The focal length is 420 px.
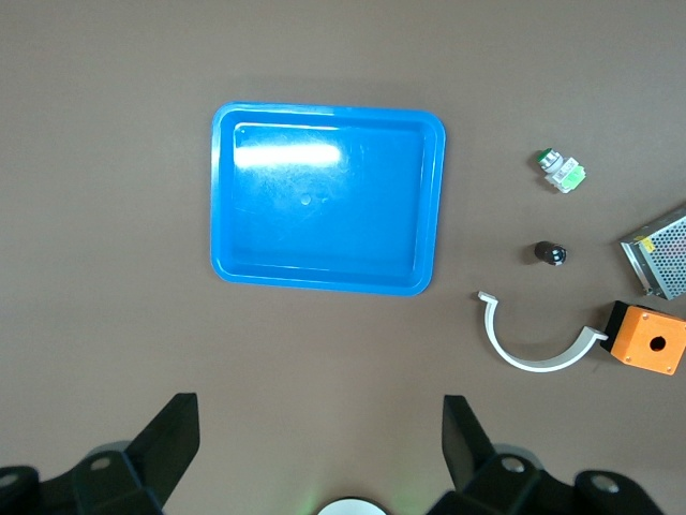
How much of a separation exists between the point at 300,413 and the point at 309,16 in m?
0.608

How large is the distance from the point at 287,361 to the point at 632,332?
508mm

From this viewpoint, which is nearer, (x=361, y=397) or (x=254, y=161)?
(x=254, y=161)

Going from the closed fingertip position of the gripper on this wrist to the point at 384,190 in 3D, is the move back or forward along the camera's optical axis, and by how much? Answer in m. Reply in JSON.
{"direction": "forward", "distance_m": 0.454}

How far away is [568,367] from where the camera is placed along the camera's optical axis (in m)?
0.646

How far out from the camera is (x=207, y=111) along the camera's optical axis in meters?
0.614

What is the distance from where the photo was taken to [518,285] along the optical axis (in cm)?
63.0

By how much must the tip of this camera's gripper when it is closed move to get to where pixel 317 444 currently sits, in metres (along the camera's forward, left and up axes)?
(0.534, 0.038, -0.246)

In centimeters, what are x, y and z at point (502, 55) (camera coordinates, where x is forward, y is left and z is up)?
(57.2, -21.6, 28.7)

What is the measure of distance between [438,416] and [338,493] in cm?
22.4

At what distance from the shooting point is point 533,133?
0.588 metres

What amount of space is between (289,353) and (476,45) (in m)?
0.534

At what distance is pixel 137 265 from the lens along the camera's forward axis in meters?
0.664

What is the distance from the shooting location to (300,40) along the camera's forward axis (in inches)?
23.12

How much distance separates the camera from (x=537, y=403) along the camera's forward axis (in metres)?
0.660

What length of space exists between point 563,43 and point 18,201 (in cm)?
85.0

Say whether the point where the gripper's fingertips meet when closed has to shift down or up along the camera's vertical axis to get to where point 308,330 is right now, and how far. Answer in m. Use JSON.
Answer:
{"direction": "down", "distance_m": 0.047}

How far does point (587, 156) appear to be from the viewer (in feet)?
1.930

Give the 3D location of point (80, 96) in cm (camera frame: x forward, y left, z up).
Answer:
(62.2, 40.1, 25.1)

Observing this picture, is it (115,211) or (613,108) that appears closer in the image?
(613,108)

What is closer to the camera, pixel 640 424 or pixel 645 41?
pixel 645 41

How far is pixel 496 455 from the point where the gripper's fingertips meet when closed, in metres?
0.074

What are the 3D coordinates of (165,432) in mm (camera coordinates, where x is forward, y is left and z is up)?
(124, 54, -51)

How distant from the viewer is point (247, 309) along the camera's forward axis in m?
0.664

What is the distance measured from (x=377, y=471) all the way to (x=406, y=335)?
0.247 metres
